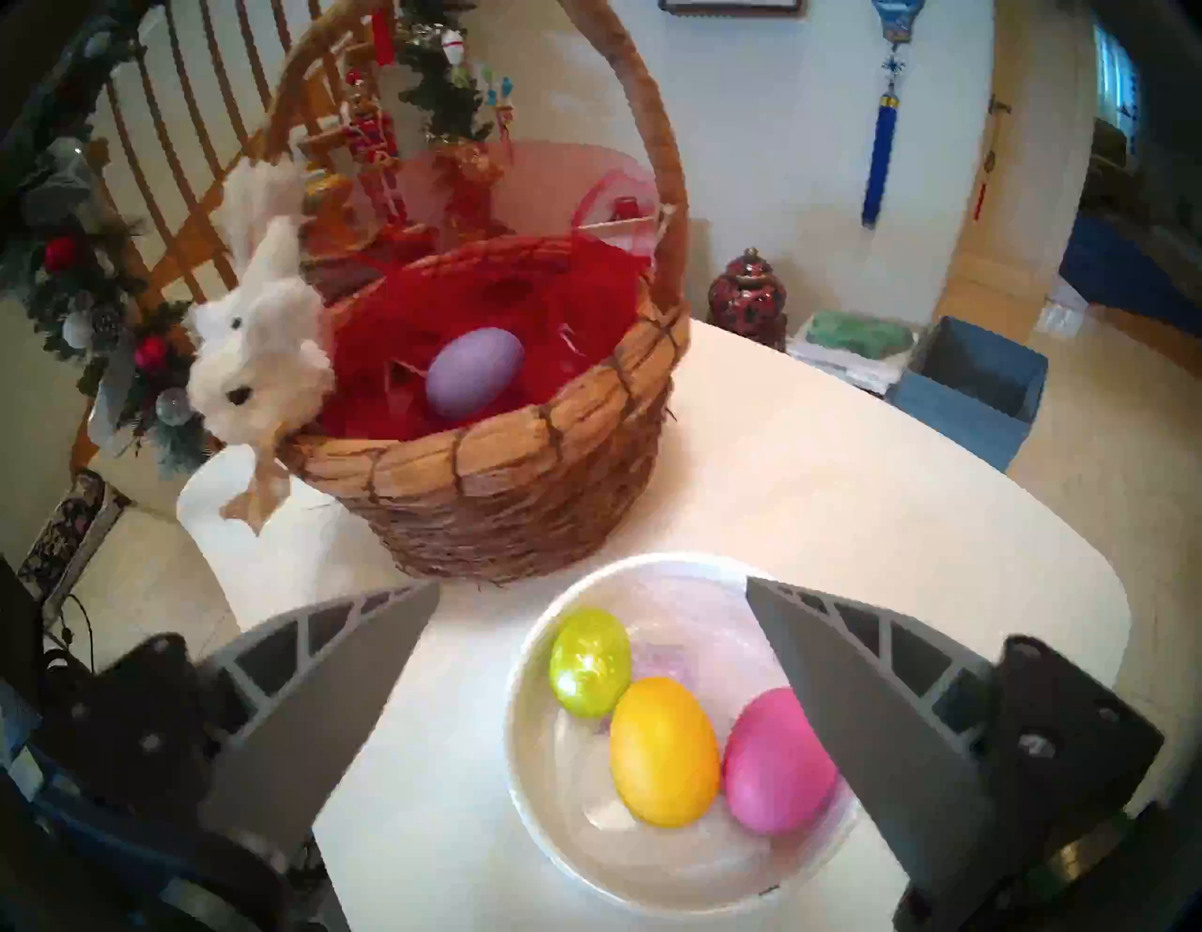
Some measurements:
Using depth, how far is the yellow egg located at (x=663, y=748) from the white bowl located at (x=520, y=722)? Reply in plain English.
Roughly 5.6 cm in a straight line.
Compared to 1.7 cm, is the yellow egg located at (x=663, y=748) wider? Reply YES or NO.
YES
How far does the purple egg located at (x=475, y=370) extend at its longest? Reply in plain English.
5.3 cm end to end.
What's the distance from my viewpoint to the wicker basket located at (x=514, y=475)? Reply in plain English.
18.1 cm, roughly.
